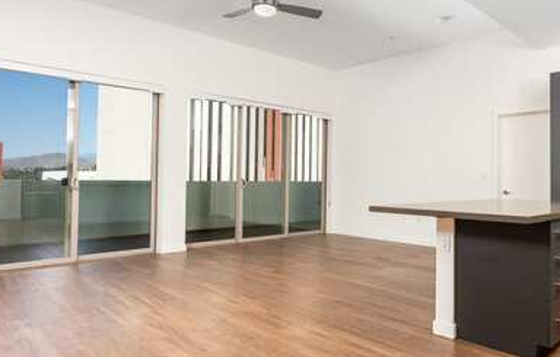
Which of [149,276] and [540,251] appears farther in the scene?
[149,276]

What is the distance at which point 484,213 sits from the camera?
225cm

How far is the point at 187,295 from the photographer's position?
3972 millimetres

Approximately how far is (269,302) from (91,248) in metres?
3.34

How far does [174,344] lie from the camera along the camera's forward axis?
283 cm

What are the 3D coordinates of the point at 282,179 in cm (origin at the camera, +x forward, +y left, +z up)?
(761, -9, -2)

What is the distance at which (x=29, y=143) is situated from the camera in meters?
5.42

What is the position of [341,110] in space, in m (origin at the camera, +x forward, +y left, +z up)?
(7.99, -1.23, 1.33)

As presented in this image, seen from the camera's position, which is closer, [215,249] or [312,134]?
[215,249]

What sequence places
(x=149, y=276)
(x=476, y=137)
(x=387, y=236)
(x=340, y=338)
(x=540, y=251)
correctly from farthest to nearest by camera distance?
(x=387, y=236), (x=476, y=137), (x=149, y=276), (x=340, y=338), (x=540, y=251)

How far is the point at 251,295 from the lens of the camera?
390cm

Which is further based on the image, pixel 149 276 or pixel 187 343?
pixel 149 276

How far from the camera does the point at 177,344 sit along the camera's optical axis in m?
2.83

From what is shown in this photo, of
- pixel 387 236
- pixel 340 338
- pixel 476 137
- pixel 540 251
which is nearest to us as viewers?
pixel 540 251

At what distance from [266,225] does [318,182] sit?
1295mm

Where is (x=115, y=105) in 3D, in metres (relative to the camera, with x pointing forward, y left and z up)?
(6.02, 2.13, 0.99)

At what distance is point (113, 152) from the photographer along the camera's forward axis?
606 centimetres

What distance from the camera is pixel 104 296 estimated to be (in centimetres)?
401

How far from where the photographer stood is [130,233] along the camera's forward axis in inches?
254

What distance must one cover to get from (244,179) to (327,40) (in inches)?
102

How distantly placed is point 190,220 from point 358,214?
2.88m

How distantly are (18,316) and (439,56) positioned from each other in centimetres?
593

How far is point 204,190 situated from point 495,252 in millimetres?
5104
